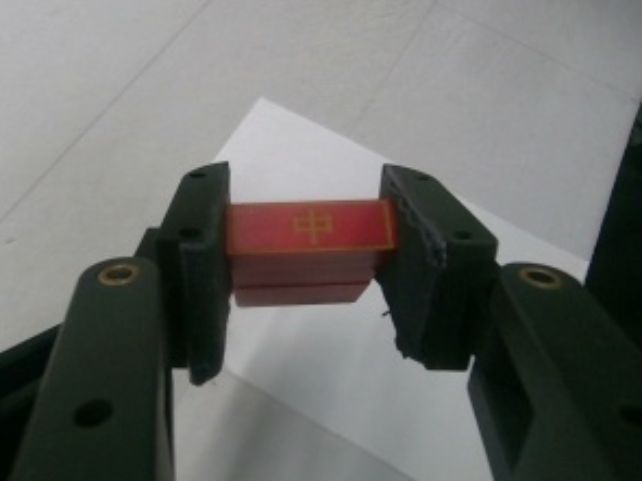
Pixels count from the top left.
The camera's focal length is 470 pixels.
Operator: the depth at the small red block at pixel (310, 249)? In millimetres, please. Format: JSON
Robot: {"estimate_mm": 99}
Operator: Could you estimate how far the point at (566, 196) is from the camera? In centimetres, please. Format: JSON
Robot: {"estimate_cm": 21.0}
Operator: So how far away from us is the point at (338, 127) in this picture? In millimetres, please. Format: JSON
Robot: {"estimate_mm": 205}
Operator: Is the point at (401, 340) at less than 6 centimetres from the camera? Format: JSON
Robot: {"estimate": false}
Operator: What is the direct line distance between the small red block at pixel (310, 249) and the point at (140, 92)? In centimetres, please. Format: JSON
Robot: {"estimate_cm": 13.8}
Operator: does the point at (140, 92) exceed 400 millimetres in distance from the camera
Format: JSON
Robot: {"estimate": false}
